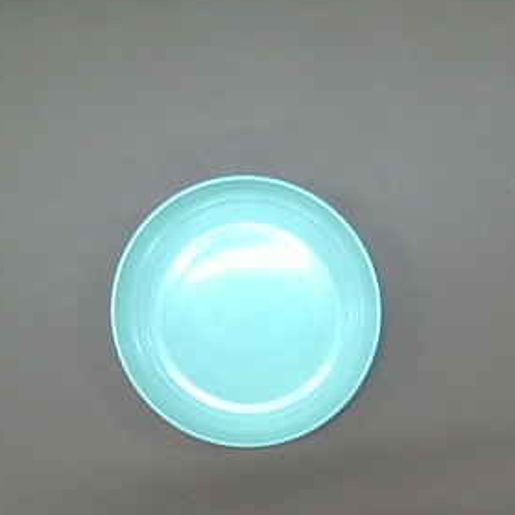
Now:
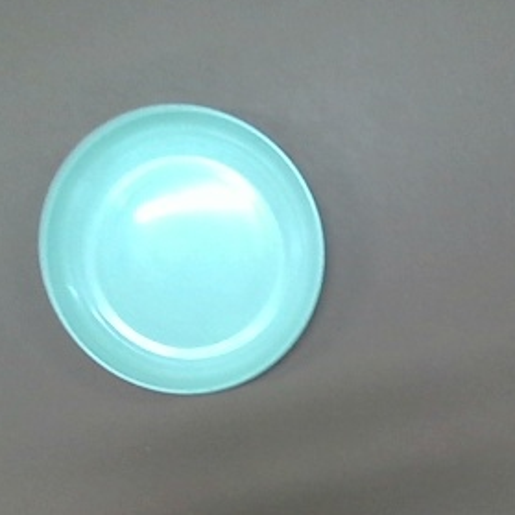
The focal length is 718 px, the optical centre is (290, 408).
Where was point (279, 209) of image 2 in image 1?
[340, 278]
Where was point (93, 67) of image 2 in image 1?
[174, 136]
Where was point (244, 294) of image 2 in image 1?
[300, 355]
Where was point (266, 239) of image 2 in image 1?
[325, 305]
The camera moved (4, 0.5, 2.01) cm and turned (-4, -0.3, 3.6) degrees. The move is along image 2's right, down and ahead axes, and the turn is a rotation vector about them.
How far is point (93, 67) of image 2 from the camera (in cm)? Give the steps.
In image 1: (174, 136)
Lens distortion: small
Without the rotation = (174, 136) rotated by (4, 0.3, -3.6) degrees = (156, 85)
Shift in x = 156 - 93 = 63 px
Pixels from centre = 156 - 290 = -134 px
Depth = (focal length * move right - pixels from centre * move ahead) / shift = (718 * 4 - (-134) * 2.01) / 63 = (2872 - (-269.34)) / 63 = 3141.34 / 63 = 49.9 cm
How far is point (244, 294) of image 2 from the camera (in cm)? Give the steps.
In image 1: (300, 355)
Lens distortion: small
Without the rotation = (300, 355) rotated by (4, 0.3, -3.6) degrees = (299, 304)
Shift in x = 299 - 244 = 55 px
Pixels from centre = 299 - 290 = 9 px
Depth = (focal length * move right - pixels from centre * move ahead) / shift = (718 * 4 - 9 * 2.01) / 55 = (2872 - 18.09) / 55 = 2853.91 / 55 = 51.9 cm
